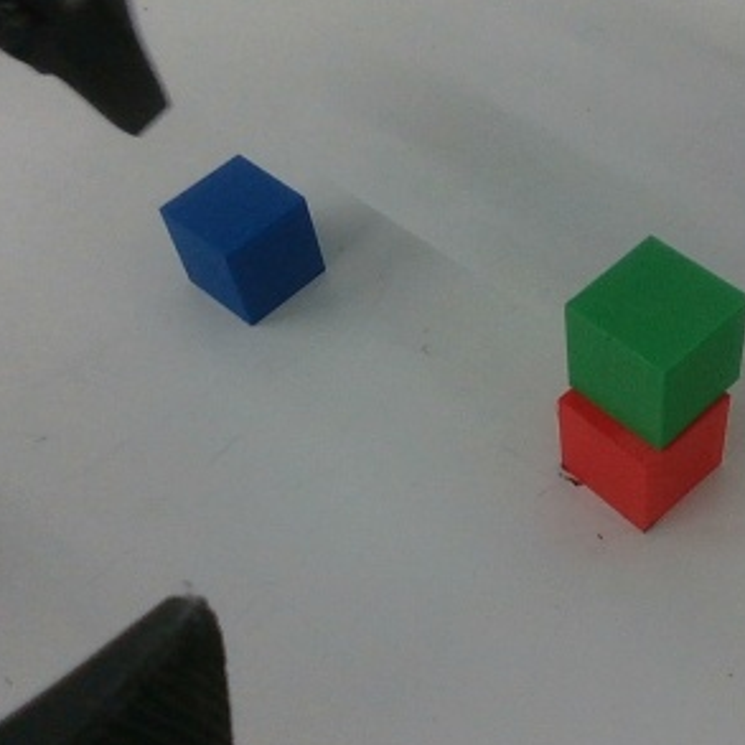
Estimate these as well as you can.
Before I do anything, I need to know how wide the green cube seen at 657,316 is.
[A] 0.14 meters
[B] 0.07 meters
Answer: B
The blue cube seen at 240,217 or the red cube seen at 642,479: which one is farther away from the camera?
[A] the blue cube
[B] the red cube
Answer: A
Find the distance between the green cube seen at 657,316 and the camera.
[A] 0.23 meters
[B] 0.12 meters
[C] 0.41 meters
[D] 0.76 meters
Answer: C
